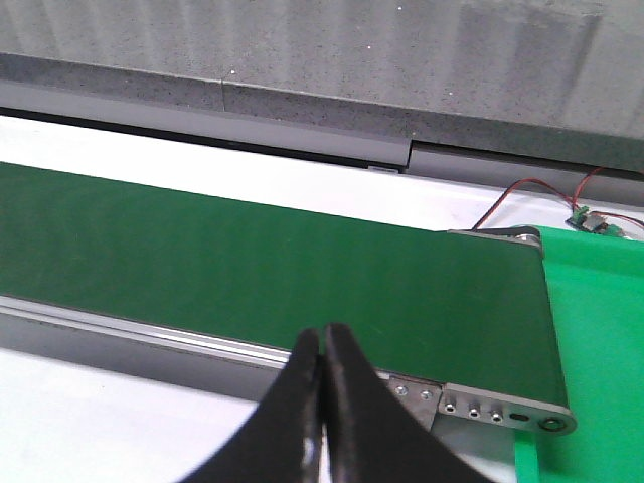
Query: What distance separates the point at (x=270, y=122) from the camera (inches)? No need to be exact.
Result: 22 in.
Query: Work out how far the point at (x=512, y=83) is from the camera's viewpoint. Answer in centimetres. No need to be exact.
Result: 56 cm.
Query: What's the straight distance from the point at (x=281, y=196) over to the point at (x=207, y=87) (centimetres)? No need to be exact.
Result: 14 cm.
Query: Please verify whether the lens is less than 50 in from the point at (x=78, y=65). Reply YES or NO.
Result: YES.
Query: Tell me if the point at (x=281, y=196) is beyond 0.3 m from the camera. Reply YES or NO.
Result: YES.
